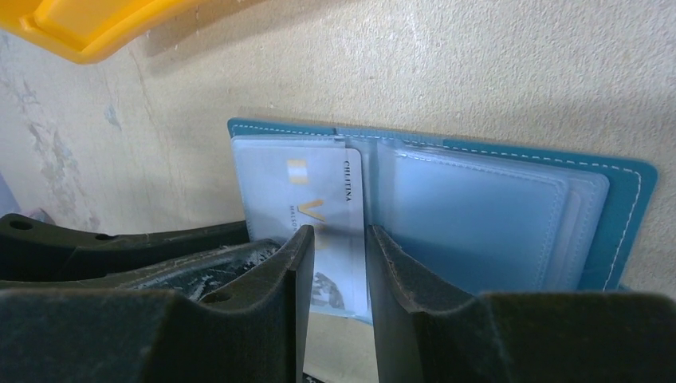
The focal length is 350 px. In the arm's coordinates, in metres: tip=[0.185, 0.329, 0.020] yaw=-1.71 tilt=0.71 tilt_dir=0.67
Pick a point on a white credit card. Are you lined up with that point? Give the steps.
White credit card: at (299, 179)
Where the gripper would land if lowered vertically: (345, 228)
Gap right in the image ≈ -0.022 m
Gap up in the image ≈ 0.019 m
Image right, in the arm's axes = (cos(yaw), sin(yaw)) = (cos(-1.71), sin(-1.71)) = (-0.139, -0.990)
Image up, in the arm's axes = (-sin(yaw), cos(yaw)) = (0.990, -0.139)
Move = gap right × image right + gap up × image up = -0.022 × (-0.139, -0.990) + 0.019 × (0.990, -0.139) = (0.022, 0.019) m
Goal = tip + move = (0.185, 0.329) + (0.022, 0.019) = (0.207, 0.348) m
Length of the move = √(0.022² + 0.019²) = 0.029 m
Lined up (within 0.02 m)? 0.029 ≥ 0.02, so no
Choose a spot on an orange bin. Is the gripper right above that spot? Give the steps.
Orange bin: at (80, 28)
Where the gripper would land if lowered vertically: (345, 228)
Gap right in the image ≈ -0.108 m
Gap up in the image ≈ 0.081 m
Image right, in the arm's axes = (cos(yaw), sin(yaw)) = (cos(-1.71), sin(-1.71)) = (-0.139, -0.990)
Image up, in the arm's axes = (-sin(yaw), cos(yaw)) = (0.990, -0.139)
Move = gap right × image right + gap up × image up = -0.108 × (-0.139, -0.990) + 0.081 × (0.990, -0.139) = (0.095, 0.096) m
Goal = tip + move = (0.185, 0.329) + (0.095, 0.096) = (0.280, 0.425) m
Length of the move = √(0.095² + 0.096²) = 0.135 m
Lined up (within 0.02 m)? 0.135 ≥ 0.02, so no
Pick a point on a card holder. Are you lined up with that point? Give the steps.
Card holder: at (515, 217)
Where the gripper would land if lowered vertically: (345, 228)
Gap right in the image ≈ 0.065 m
Gap up in the image ≈ 0.022 m
Image right, in the arm's axes = (cos(yaw), sin(yaw)) = (cos(-1.71), sin(-1.71)) = (-0.139, -0.990)
Image up, in the arm's axes = (-sin(yaw), cos(yaw)) = (0.990, -0.139)
Move = gap right × image right + gap up × image up = 0.065 × (-0.139, -0.990) + 0.022 × (0.990, -0.139) = (0.013, -0.067) m
Goal = tip + move = (0.185, 0.329) + (0.013, -0.067) = (0.198, 0.262) m
Length of the move = √(0.013² + (-0.067)²) = 0.068 m
Lined up (within 0.02 m)? 0.068 ≥ 0.02, so no
